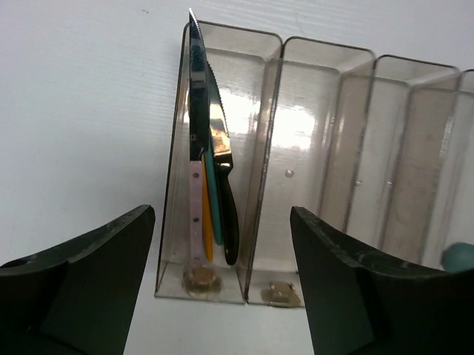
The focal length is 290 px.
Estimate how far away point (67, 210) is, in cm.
29.2
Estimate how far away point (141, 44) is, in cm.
27.5
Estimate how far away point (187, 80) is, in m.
0.243
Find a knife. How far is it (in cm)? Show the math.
Position in the image: (219, 132)
Endpoints: (211, 68), (235, 262)
Span in pixels = sqrt((235 - 211)^2 + (262 - 68)^2) = 195 px
Actual span ≈ 19.4 cm
Distance from the camera = focal length * actual span / span in pixels = 290 * 19.4 / 195 = 28.9 cm
